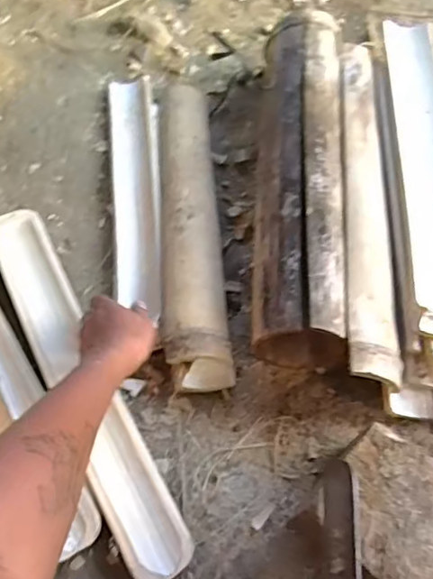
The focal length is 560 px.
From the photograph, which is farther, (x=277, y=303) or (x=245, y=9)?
(x=245, y=9)

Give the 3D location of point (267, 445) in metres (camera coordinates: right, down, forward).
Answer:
(0.054, 0.166, 0.588)

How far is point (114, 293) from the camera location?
2.219 feet

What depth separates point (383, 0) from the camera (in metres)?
0.931

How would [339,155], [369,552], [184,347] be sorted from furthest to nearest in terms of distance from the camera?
[339,155] > [184,347] > [369,552]

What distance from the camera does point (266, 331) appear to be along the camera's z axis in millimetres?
553

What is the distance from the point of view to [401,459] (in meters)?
0.479

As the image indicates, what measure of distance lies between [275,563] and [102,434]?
0.695 feet

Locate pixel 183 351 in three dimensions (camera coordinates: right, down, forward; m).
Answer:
(-0.036, 0.066, 0.589)

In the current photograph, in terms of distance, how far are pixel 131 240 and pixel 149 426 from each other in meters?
0.239

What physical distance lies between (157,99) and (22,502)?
66.9 centimetres

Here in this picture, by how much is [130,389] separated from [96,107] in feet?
1.465

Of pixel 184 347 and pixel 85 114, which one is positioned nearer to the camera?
pixel 184 347

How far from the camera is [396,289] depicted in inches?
23.90

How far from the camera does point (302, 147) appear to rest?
65.6 centimetres

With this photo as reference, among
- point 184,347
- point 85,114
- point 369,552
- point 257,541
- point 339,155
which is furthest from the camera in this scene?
point 85,114

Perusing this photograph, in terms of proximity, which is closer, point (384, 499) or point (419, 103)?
point (384, 499)

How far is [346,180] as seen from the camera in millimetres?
666

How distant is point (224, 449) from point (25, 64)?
676 mm

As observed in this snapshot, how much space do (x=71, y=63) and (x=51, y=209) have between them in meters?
0.273

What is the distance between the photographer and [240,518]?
1.777 ft

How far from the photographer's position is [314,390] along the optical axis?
616mm

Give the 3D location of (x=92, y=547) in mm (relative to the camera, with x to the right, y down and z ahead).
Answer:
(-123, 256, 536)
